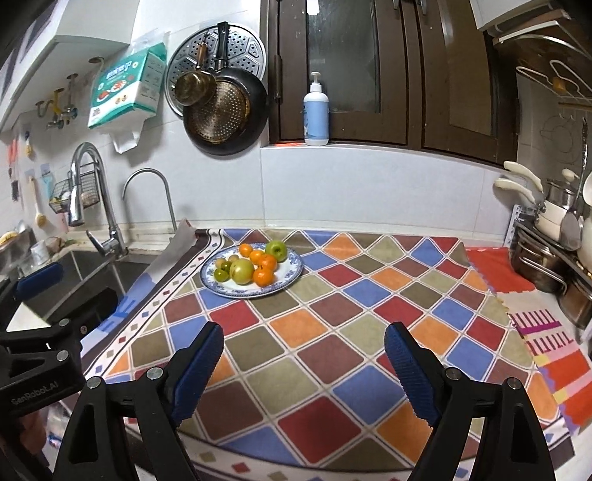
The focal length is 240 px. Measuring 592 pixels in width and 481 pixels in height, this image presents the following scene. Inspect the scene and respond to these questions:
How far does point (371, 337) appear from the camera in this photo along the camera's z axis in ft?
1.061

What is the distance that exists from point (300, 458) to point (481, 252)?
65.8 centimetres

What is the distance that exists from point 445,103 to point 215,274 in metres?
0.720

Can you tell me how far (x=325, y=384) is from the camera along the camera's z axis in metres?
0.254

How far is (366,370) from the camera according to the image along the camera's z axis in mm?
270

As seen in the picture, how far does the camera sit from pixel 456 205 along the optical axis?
1.732 ft

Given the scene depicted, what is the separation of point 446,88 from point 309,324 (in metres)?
0.681

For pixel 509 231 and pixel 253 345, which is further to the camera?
pixel 509 231

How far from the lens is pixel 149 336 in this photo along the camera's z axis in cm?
32.2

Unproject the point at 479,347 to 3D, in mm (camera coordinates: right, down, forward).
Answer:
(288, 164, 265)

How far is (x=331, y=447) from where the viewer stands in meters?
0.175

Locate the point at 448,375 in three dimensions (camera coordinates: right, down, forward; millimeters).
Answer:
(54, 47, 62)

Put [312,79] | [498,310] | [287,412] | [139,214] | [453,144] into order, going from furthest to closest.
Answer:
[139,214], [453,144], [312,79], [498,310], [287,412]

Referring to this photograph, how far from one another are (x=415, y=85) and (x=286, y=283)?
0.595 meters

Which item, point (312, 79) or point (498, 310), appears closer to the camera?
point (498, 310)

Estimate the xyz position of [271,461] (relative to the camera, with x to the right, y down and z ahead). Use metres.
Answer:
(-0.027, 0.218, 0.160)

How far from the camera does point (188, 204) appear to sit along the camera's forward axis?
639 mm

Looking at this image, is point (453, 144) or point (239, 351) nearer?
point (239, 351)

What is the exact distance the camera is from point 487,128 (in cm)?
47.7

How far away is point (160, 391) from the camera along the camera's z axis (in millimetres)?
59

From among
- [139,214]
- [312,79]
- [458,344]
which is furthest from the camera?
[139,214]

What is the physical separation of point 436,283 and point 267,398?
399mm

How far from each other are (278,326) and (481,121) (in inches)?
29.69
